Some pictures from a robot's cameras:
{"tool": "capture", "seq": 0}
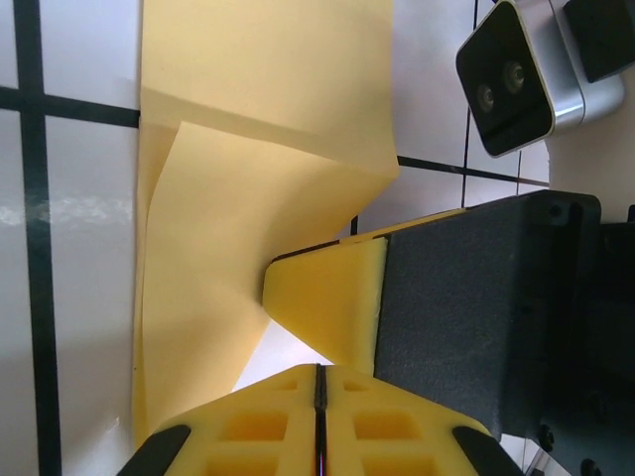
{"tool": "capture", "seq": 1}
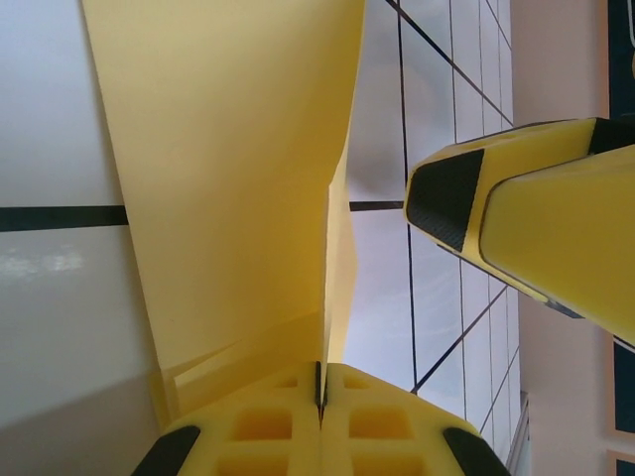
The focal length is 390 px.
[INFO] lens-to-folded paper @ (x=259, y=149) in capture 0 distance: 111 millimetres
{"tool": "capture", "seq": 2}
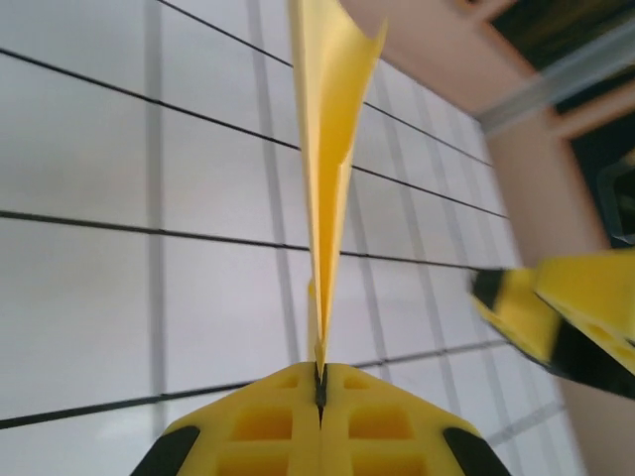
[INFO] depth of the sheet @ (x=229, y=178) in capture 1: 102 millimetres
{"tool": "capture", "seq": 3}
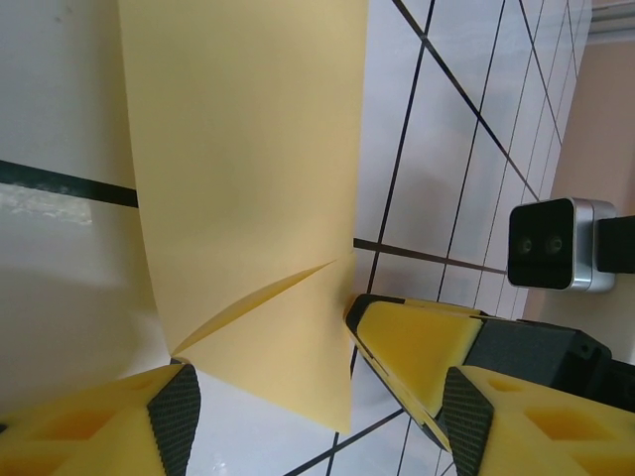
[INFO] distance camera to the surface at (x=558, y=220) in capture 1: 66 millimetres
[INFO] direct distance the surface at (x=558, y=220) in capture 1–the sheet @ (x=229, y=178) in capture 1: 74 millimetres
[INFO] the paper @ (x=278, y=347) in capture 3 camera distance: 139 millimetres
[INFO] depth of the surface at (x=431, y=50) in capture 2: 589 millimetres
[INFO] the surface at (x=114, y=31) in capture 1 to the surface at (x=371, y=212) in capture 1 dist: 118 millimetres
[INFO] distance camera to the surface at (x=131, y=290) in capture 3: 93 millimetres
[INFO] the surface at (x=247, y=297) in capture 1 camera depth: 106 millimetres
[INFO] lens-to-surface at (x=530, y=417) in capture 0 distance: 99 millimetres
